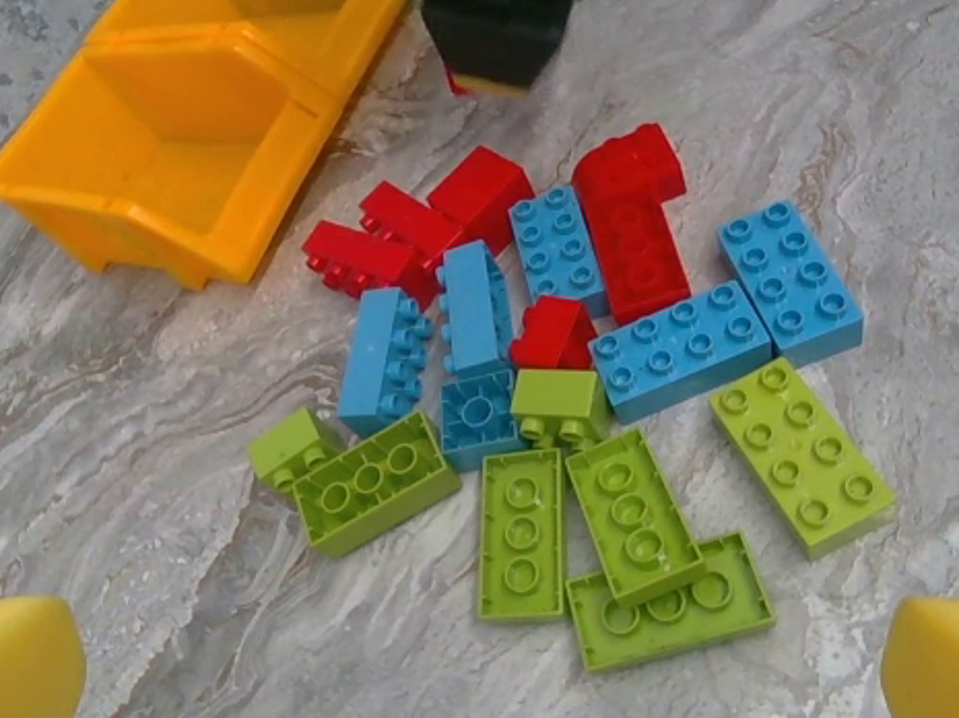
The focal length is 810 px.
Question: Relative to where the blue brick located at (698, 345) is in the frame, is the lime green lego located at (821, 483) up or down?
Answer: down

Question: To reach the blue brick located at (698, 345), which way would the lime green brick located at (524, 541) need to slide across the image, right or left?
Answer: right

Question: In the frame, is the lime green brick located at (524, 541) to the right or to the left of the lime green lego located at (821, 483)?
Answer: left

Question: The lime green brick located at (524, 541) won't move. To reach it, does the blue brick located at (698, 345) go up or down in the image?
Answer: down

